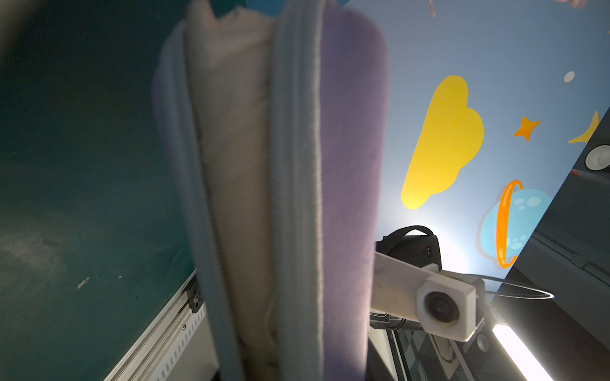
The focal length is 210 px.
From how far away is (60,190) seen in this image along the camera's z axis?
0.187 m

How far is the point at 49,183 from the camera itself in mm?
179

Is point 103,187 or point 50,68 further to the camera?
point 103,187

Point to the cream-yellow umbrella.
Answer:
(231, 148)

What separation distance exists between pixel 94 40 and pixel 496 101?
86.9cm

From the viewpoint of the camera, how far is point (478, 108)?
24.37 inches

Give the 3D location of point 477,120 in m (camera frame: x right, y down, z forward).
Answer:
(0.521, -0.224, 0.630)

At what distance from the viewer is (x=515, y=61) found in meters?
0.577

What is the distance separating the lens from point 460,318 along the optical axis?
15.1cm

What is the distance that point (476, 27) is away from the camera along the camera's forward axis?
550 mm

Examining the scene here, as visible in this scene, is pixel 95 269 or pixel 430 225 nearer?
pixel 95 269

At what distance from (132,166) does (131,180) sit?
16 millimetres

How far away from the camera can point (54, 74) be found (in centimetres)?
17.3

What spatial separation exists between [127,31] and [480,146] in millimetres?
855

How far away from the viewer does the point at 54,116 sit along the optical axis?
0.177m

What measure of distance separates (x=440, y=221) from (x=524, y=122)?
1.167 ft

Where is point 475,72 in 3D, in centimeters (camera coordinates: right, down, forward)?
(47.9, -33.0, 58.6)

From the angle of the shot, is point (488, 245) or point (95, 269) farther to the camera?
point (488, 245)
